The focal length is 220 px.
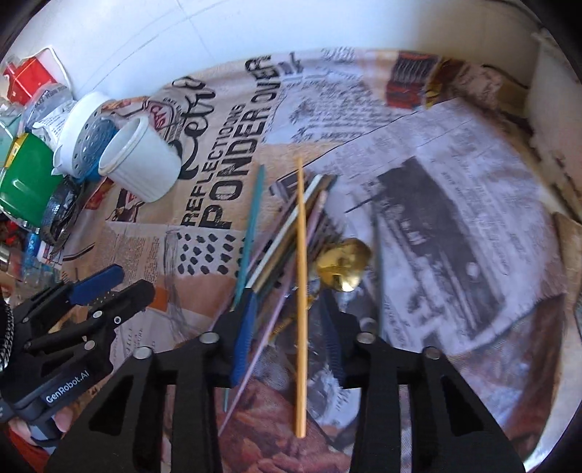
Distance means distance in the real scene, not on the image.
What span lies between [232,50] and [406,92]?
0.901 feet

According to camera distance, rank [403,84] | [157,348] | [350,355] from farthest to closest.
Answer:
[403,84], [157,348], [350,355]

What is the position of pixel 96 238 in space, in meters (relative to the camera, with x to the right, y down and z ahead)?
(-0.340, -0.004, 0.300)

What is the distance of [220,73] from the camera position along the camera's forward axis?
27.6 cm

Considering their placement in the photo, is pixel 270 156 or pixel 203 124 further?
pixel 203 124

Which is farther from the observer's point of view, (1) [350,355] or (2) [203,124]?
(2) [203,124]

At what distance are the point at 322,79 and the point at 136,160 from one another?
0.29 metres

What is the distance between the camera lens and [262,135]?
0.844 feet

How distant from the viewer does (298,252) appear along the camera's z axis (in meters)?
0.18

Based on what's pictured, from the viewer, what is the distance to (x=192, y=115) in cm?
33.7

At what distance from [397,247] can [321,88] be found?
252 mm

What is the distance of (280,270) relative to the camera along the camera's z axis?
187 millimetres

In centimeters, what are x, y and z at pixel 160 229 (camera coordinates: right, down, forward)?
(-15.3, -1.3, 24.8)

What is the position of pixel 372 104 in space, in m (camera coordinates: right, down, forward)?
(0.112, -0.174, 0.232)

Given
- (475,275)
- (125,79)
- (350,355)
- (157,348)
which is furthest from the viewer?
(125,79)

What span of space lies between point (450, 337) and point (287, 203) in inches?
7.31

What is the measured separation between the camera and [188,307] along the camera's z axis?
198 mm

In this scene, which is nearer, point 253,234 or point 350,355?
point 350,355

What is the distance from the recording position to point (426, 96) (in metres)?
0.22

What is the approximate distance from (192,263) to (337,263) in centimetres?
14.2

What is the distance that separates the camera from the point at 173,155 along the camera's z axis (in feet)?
0.87

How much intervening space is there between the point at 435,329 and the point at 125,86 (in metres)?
0.64

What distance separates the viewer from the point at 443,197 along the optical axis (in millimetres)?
167
